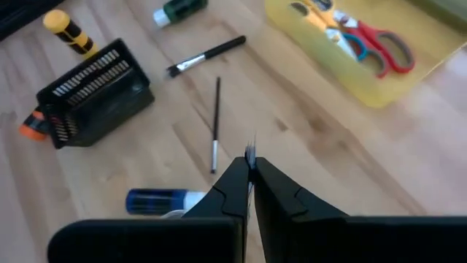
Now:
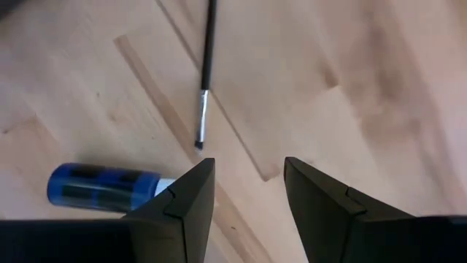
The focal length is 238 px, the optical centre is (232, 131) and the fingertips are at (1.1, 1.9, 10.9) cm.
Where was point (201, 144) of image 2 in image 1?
[214, 171]
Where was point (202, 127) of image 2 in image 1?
[214, 161]
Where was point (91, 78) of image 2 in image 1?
[158, 145]
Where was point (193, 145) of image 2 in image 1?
[209, 173]
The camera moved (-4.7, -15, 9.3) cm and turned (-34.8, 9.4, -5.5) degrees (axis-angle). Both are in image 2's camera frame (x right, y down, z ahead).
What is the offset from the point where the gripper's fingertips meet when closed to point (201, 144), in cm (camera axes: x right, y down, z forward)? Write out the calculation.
Match in image 1: (214, 171)
Lens distortion: small
With the camera's turn undone = (214, 171) rotated by (34.8, -9.4, 5.5) degrees = (172, 13)
Parallax in y = 13 - 144 = -131 px
Pixels from centre = 13 - 131 = -118 px
Depth = (focal length × move down - pixels from centre × move ahead) / parallax = (238 × (-15) - (-118) × 9.3) / (-131) = (-3570 - (-1097.4)) / (-131) = -2472.6 / (-131) = 18.9 cm
Right of the camera = (x - centre x) × depth / focal length = (201 - 232) × 18.9 / 238 = -2.5 cm
Down from the camera = (y - centre y) × depth / focal length = (144 - 131) × 18.9 / 238 = 1.0 cm
Offset = (right, down, depth) - fingertips = (-2.5, 1.0, 18.9) - (1.1, 1.9, 10.9) = (-3.6, -0.9, 8.0) cm
Between the fingers? no
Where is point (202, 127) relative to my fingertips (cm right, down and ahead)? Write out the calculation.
Match in image 1: (214, 161)
Lens distortion: small
With the camera's turn undone = (214, 161) rotated by (34.8, -9.4, 5.5) degrees = (172, 0)
Parallax in y = 0 - 127 = -127 px
Pixels from centre = 0 - 131 = -131 px
Depth = (focal length × move down - pixels from centre × move ahead) / parallax = (238 × (-15) - (-131) × 9.3) / (-127) = (-3570 - (-1218.3)) / (-127) = -2351.7 / (-127) = 18.5 cm
Right of the camera = (x - centre x) × depth / focal length = (202 - 232) × 18.5 / 238 = -2.3 cm
Down from the camera = (y - centre y) × depth / focal length = (127 - 131) × 18.5 / 238 = -0.3 cm
Offset = (right, down, depth) - fingertips = (-2.3, -0.3, 18.5) - (1.1, 1.9, 10.9) = (-3.4, -2.2, 7.6) cm
Between the fingers? no
